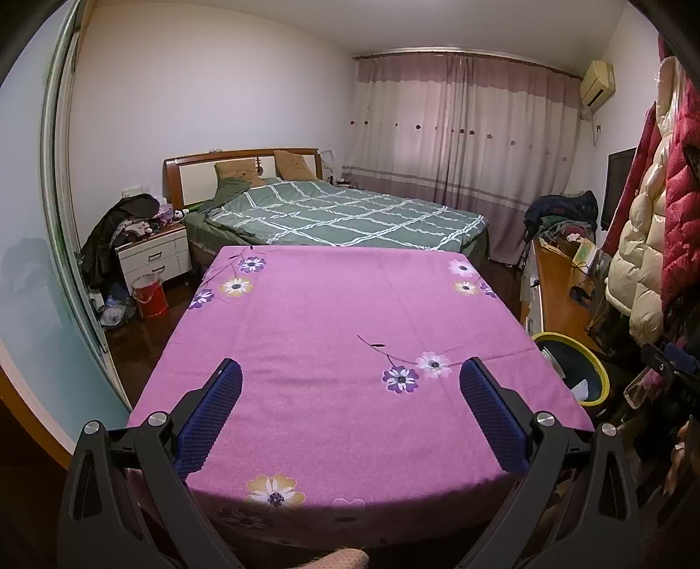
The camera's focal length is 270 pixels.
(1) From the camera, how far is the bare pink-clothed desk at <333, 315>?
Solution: 445 mm.
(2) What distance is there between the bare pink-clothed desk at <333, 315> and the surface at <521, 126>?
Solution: 3176 mm.
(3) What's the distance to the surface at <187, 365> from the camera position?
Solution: 313 mm.
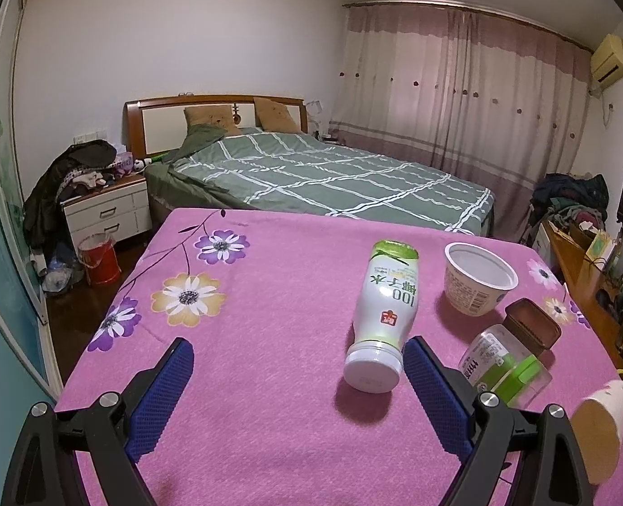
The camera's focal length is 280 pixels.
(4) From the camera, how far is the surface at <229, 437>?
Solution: 136 mm.
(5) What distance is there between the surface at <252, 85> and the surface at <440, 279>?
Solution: 2640 mm.
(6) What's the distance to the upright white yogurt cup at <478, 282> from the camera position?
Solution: 235 mm.
